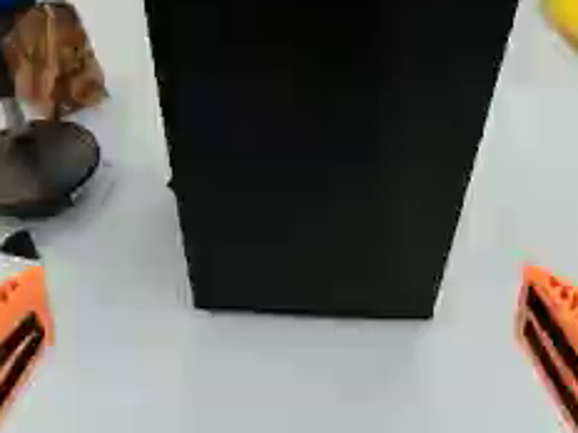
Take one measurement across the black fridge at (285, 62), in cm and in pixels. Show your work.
True span ≈ 43.9 cm
Endpoints: (155, 62), (499, 62)
Apparent span = 499 - 155 = 344 px
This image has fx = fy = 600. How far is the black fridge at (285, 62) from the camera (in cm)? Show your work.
Distance = focal length · true span / apparent span = 600 · 43.9 / 344 = 76.6 cm
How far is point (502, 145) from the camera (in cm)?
148.1
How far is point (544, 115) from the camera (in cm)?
157.4
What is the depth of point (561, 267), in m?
1.192
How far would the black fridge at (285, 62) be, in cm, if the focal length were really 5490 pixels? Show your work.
Distance = focal length · true span / apparent span = 5490 · 43.9 / 344 = 700.6 cm
